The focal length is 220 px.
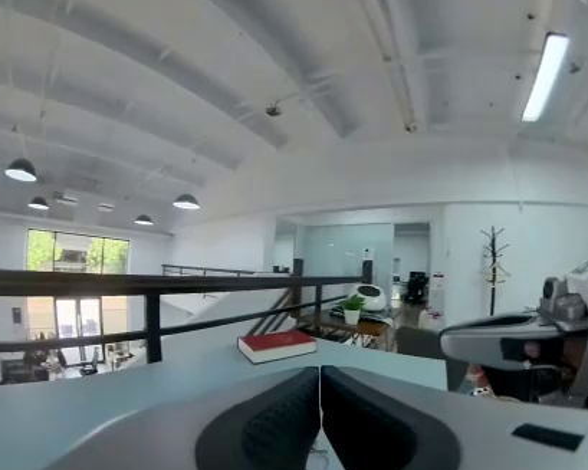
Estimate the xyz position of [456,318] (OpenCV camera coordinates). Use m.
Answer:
(2.285, 1.138, 2.399)

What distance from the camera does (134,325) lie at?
5202 millimetres

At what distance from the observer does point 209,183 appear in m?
6.389

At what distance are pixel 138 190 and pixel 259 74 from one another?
5117 millimetres

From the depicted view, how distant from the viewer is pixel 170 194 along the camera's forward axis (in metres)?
6.316

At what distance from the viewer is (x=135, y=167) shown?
15.388 feet

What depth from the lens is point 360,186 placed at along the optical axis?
145.97 inches

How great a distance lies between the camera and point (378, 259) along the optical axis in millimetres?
4812

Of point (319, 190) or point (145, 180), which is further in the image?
point (145, 180)

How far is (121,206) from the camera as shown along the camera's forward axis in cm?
555.5

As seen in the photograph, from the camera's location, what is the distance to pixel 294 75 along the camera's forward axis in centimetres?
273.1

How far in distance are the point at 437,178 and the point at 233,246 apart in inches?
182.24

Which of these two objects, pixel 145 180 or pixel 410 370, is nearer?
pixel 410 370

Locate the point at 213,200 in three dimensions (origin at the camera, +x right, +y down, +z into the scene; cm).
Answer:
(-228.4, -100.0, 608.1)

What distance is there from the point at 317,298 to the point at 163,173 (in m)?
5.308

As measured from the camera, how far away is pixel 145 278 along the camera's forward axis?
2.597 feet

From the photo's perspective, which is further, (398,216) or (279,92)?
(398,216)

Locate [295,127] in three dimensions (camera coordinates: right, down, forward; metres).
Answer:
(0.000, -2.179, 4.218)

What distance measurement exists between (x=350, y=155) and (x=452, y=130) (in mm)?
1849

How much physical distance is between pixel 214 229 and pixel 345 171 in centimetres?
379.9

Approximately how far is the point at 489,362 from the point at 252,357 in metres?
0.717

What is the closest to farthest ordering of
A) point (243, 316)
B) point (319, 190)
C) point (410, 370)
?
point (410, 370) < point (243, 316) < point (319, 190)

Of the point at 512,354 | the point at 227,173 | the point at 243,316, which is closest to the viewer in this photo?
the point at 512,354
